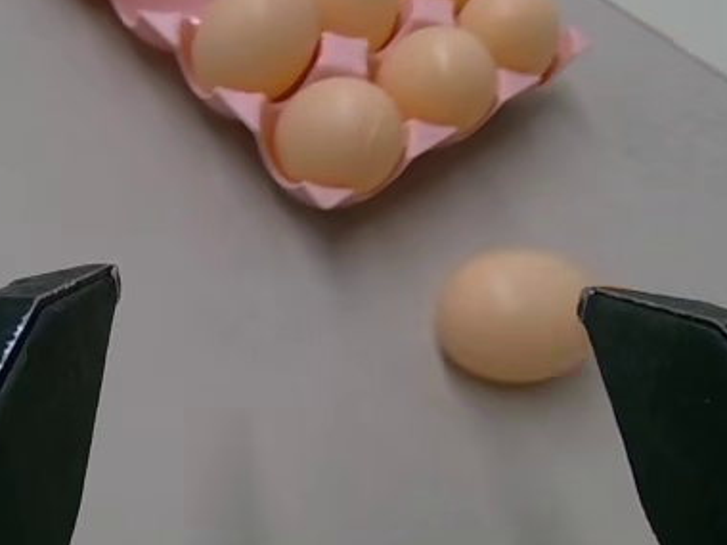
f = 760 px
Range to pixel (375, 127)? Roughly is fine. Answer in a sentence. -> The camera is 0.23 m from pixel (375, 127).
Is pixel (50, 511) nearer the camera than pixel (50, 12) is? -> Yes.
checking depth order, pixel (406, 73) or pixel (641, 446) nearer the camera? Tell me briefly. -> Closer: pixel (641, 446)
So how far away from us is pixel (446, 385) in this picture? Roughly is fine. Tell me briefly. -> About 0.22 m from the camera.
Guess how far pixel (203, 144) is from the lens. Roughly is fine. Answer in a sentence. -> It's 0.26 m away.
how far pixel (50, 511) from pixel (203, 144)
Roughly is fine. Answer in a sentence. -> It comes to 0.21 m.
